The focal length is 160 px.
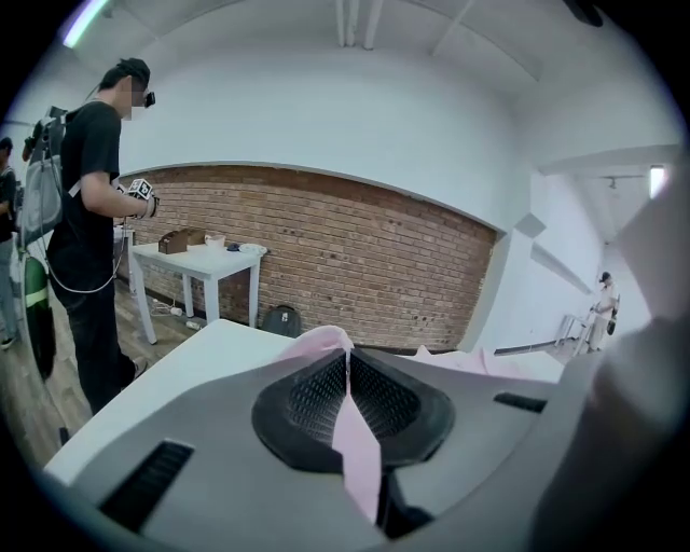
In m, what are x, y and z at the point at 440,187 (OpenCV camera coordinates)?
(0.707, -0.621, 1.033)

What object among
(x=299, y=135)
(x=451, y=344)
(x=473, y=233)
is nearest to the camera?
(x=299, y=135)

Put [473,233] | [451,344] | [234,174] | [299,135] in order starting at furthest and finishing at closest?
1. [451,344]
2. [473,233]
3. [234,174]
4. [299,135]

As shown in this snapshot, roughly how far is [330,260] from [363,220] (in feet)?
1.293

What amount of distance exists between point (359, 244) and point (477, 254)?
3.756ft

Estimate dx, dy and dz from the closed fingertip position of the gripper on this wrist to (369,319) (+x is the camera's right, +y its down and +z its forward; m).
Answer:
(0.199, 0.372, 1.251)

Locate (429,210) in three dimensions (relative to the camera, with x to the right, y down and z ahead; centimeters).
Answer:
(68.5, -48.5, 119.3)

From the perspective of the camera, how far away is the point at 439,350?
1.493 meters

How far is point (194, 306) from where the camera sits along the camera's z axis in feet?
4.082

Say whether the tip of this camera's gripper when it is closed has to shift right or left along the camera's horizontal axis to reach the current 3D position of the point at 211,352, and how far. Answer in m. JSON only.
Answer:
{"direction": "left", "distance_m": 0.257}

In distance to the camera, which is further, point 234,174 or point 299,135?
point 234,174

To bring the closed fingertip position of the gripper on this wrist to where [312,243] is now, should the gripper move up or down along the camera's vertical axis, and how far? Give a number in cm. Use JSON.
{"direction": "up", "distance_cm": 26.0}

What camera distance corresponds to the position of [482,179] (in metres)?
1.023

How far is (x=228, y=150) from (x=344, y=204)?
3.290 ft

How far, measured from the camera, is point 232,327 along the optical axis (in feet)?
1.055

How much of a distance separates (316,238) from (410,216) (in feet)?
2.466

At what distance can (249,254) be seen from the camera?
1063mm

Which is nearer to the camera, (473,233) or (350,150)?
(350,150)

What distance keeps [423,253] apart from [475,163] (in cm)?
92.3

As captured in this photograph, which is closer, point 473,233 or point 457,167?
point 457,167

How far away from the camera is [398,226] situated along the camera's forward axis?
1.212 metres

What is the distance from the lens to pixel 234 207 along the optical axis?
1.105m

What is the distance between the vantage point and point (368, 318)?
4.454 feet

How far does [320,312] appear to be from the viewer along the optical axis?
1.320 metres

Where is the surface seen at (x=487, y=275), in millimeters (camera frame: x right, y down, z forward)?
(1419, 51, 1317)

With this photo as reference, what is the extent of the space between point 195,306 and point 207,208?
0.944m

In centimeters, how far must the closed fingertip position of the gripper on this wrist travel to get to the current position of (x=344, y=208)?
117.1
